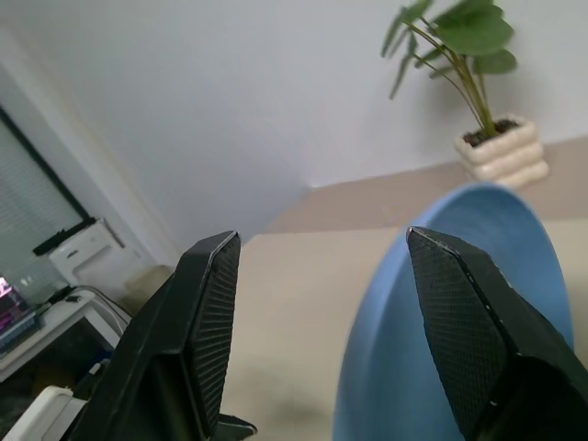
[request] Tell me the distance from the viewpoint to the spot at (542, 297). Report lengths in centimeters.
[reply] 19.1 cm.
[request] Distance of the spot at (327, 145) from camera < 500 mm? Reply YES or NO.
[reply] NO.
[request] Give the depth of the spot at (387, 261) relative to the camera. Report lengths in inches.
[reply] 4.3 in.
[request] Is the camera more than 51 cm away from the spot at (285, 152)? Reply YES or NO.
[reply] YES.
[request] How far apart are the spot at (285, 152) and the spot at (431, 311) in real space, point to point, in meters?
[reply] 0.820 m.
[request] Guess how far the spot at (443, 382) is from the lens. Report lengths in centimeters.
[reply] 8.1 cm.
